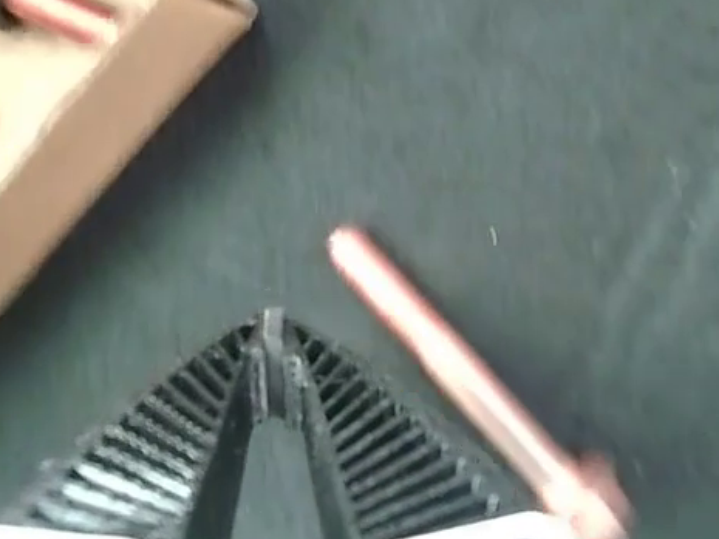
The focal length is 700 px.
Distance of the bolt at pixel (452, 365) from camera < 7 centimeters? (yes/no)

No.

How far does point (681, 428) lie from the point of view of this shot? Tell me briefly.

Somewhere near 13.7 centimeters.

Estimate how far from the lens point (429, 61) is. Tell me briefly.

13.0 centimeters or so.

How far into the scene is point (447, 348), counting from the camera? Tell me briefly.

13.3 centimeters.

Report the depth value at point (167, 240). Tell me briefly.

Around 14.7 centimeters.

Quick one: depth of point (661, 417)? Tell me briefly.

13.7 centimeters.

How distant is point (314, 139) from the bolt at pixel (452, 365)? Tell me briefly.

5.1 centimeters or so.

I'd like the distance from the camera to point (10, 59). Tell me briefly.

It's about 15.3 centimeters away.

